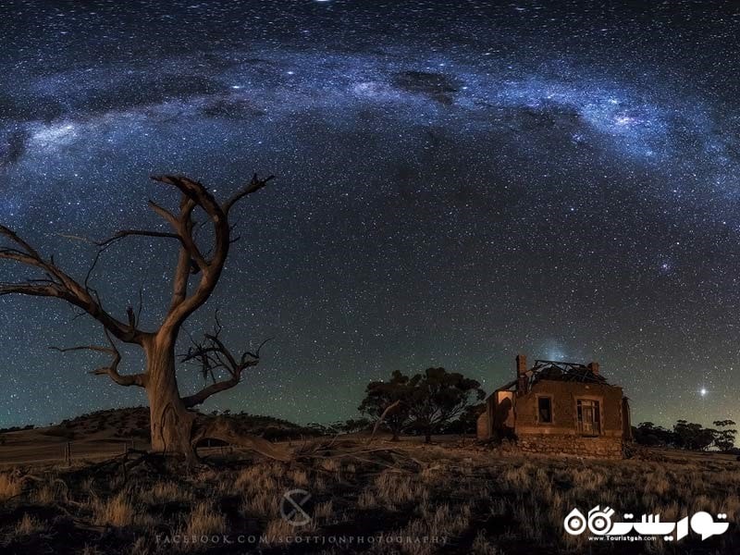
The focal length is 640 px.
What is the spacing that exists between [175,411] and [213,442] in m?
21.1

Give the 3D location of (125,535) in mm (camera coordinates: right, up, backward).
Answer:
(-2655, -2795, -6918)

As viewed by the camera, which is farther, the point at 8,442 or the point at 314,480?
the point at 8,442

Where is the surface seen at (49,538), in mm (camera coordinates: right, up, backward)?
(-3409, -2780, -6781)

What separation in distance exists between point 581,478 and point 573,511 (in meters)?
6.23

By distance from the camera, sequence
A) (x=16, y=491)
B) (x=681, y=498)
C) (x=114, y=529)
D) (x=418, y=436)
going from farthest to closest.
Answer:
(x=418, y=436) > (x=681, y=498) > (x=16, y=491) > (x=114, y=529)

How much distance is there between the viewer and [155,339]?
45.9ft

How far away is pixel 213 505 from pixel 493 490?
5.02 metres

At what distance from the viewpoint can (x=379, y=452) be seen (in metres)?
14.9

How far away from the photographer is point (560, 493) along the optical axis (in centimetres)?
1112

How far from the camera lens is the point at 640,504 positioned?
33.6 ft

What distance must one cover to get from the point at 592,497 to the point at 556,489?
1.00m

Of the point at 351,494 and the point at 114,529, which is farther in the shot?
the point at 351,494

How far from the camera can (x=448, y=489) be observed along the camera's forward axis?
10.9 metres

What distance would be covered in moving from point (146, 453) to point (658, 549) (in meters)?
9.03

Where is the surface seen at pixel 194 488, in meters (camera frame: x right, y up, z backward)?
(-2.85, -3.44, -10.38)

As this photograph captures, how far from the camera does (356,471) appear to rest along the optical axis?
13.2 metres

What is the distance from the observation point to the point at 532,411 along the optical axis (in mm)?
30469

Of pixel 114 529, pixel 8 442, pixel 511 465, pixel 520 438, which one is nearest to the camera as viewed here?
pixel 114 529

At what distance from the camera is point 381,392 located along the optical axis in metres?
47.1

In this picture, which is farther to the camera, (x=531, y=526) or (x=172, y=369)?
(x=172, y=369)

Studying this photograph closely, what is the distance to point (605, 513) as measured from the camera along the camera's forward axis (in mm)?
8578

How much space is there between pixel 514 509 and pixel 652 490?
5.33 metres
